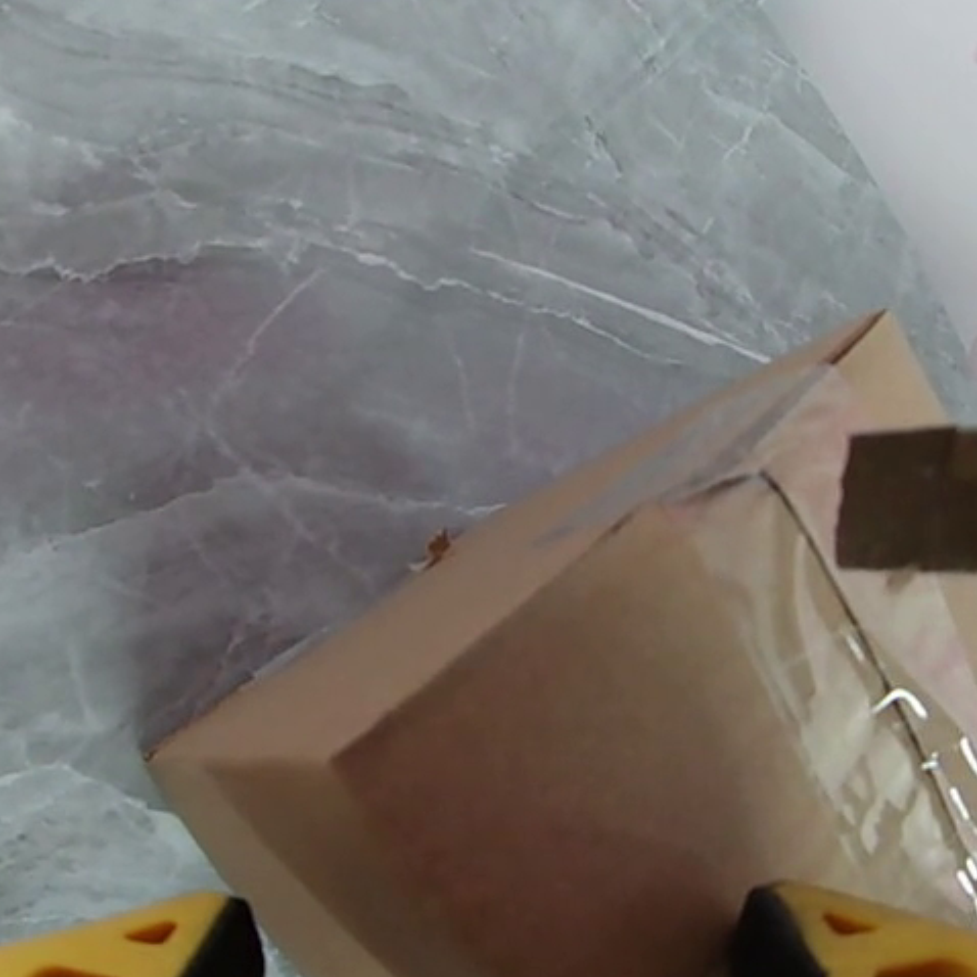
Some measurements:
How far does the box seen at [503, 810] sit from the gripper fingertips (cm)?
1.9 cm

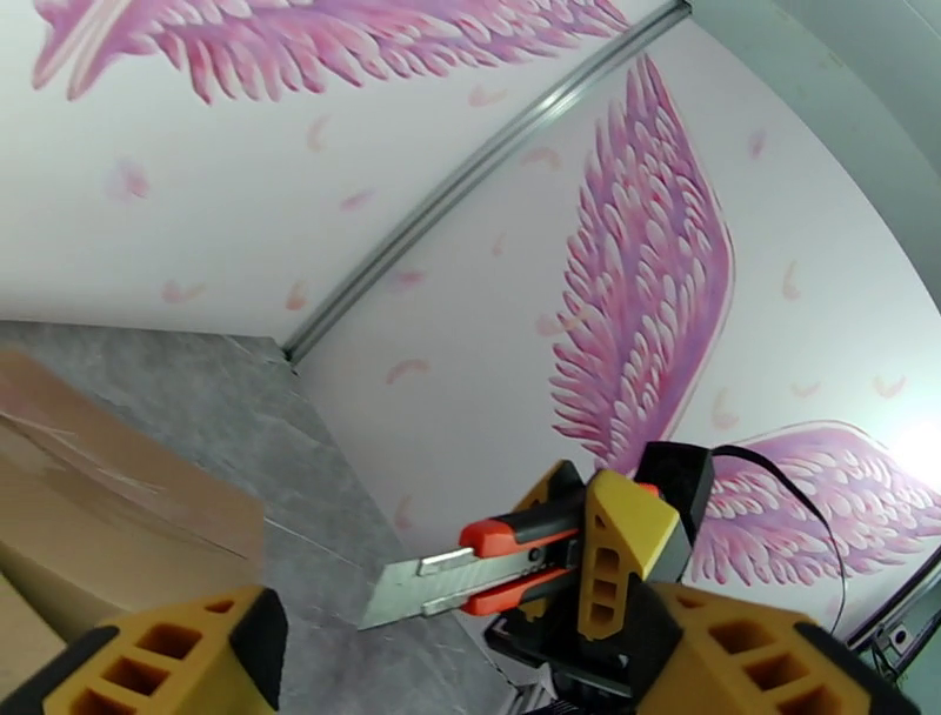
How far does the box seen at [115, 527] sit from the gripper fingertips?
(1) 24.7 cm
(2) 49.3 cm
1

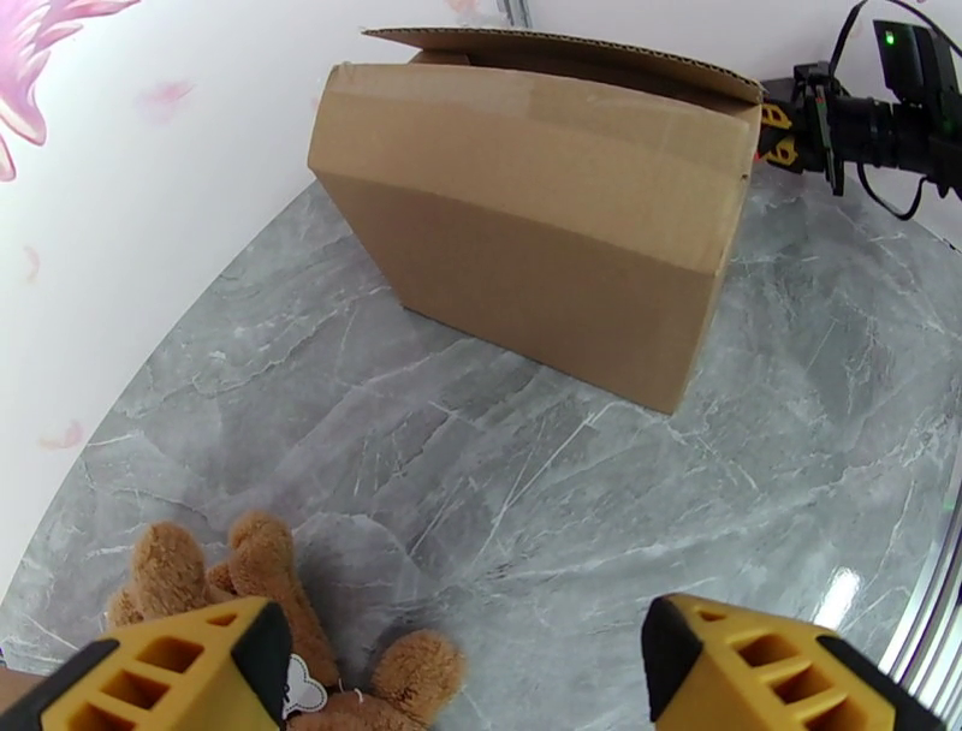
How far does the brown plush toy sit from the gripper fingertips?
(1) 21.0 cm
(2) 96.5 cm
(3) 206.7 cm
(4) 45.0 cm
1

